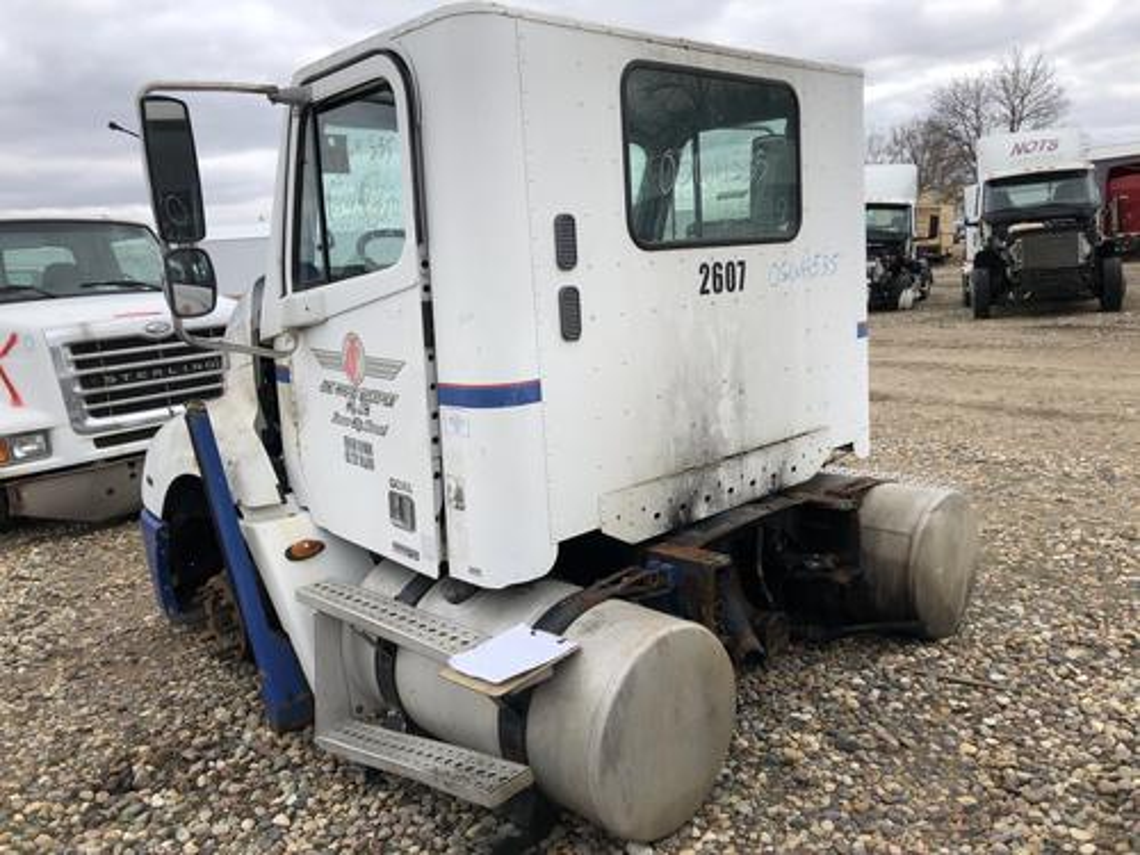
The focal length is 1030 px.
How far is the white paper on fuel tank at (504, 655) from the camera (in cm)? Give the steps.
Edge pixels: (448, 664), (577, 646)
Real size ≈ 36.8 cm
Apparent size = √((577 - 448)² + (664 - 646)²) = 130 px
Depth = focal length · real size / apparent size = 1030 · 36.8 / 130 = 291.6 cm
